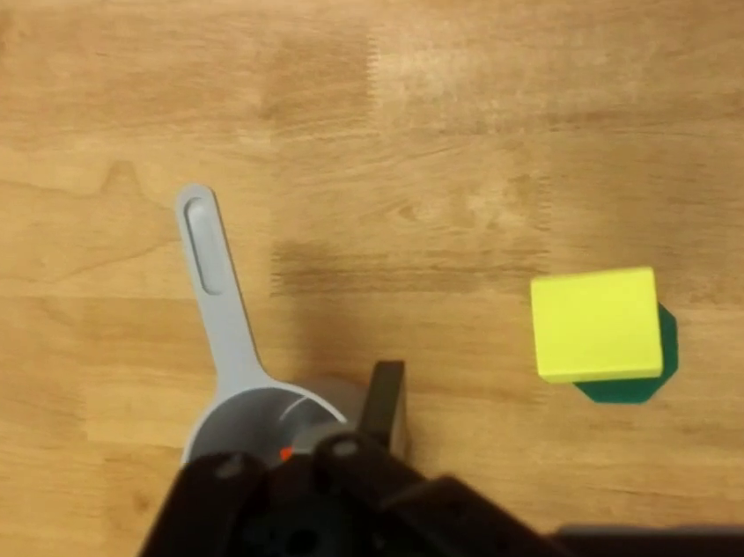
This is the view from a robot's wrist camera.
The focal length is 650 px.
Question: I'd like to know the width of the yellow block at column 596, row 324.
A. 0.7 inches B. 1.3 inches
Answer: B

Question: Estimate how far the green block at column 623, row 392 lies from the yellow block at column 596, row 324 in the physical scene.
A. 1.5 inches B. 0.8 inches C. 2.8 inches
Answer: A

